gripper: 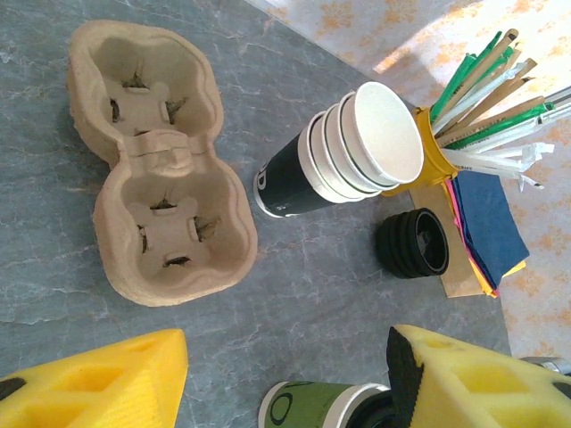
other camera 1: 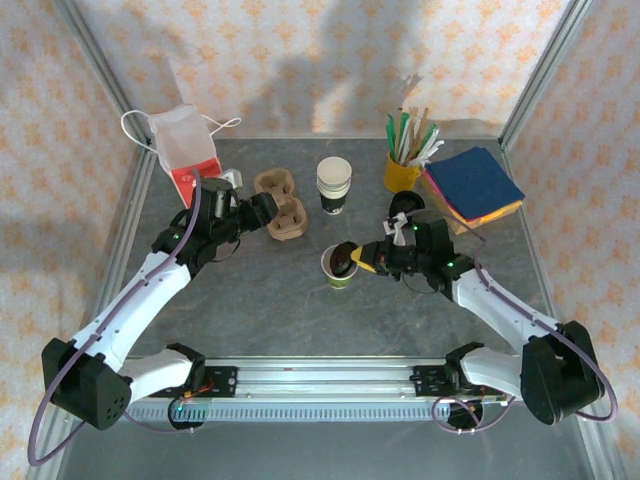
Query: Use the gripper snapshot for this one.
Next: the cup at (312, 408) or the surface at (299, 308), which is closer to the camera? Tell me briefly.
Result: The cup at (312, 408).
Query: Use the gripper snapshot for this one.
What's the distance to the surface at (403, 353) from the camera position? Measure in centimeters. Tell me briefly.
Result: Close to 8.0 centimeters.
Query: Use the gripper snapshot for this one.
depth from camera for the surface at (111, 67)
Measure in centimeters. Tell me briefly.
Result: I'd estimate 27.3 centimeters.
